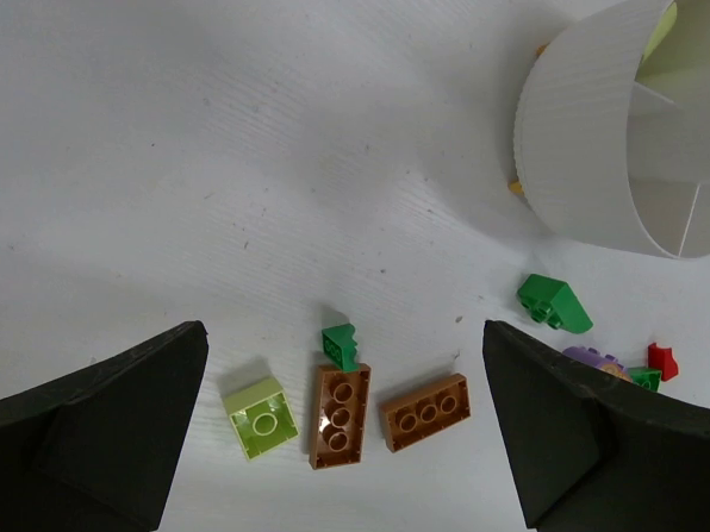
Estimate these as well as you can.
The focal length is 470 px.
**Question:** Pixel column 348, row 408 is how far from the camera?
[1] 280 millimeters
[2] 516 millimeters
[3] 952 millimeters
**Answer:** [1]

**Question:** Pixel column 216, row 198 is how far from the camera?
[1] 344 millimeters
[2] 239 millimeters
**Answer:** [2]

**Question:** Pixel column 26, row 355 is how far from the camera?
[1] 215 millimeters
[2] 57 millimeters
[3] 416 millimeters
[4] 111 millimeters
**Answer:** [1]

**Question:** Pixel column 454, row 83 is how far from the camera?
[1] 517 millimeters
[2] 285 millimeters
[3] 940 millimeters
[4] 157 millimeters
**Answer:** [2]

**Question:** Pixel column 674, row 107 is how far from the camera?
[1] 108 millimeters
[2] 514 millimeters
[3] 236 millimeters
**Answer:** [3]

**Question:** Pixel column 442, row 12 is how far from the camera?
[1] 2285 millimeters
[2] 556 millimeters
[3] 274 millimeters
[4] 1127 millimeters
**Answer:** [3]

